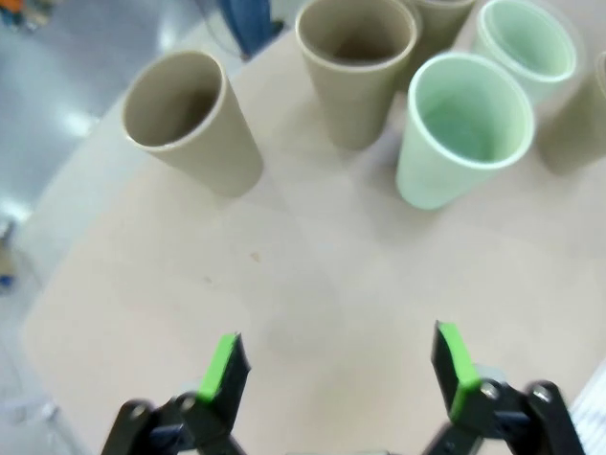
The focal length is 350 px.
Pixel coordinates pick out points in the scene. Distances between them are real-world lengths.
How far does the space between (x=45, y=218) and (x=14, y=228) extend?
0.306 m

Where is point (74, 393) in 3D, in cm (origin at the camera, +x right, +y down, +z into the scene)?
(-31.0, 22.3, 35.9)

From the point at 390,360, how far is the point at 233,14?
3.929ft

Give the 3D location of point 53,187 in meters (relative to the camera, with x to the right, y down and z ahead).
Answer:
(-1.317, -0.218, 1.491)

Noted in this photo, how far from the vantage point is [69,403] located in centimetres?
35.7

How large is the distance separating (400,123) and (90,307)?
0.439 metres

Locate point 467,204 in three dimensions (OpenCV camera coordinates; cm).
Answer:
(17.8, -2.5, 34.6)

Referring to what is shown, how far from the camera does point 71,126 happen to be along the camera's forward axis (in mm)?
1545

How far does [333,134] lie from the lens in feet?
1.155

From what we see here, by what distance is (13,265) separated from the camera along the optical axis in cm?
145.2

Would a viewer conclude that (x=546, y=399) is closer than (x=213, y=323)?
Yes

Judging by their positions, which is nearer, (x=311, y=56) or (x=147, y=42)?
(x=311, y=56)

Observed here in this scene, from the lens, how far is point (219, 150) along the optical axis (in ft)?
0.839

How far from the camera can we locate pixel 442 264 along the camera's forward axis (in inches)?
13.35

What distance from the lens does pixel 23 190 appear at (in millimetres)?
1530

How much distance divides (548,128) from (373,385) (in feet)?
1.134

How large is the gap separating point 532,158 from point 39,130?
227.6cm

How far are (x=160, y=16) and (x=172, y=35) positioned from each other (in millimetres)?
225

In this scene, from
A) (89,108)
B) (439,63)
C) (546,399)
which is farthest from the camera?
(89,108)

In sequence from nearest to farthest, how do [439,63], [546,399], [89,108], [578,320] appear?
1. [546,399]
2. [439,63]
3. [578,320]
4. [89,108]

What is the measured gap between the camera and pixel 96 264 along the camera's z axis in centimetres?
38.5

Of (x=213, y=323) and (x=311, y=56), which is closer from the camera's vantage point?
(x=311, y=56)

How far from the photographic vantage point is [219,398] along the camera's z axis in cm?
9.7
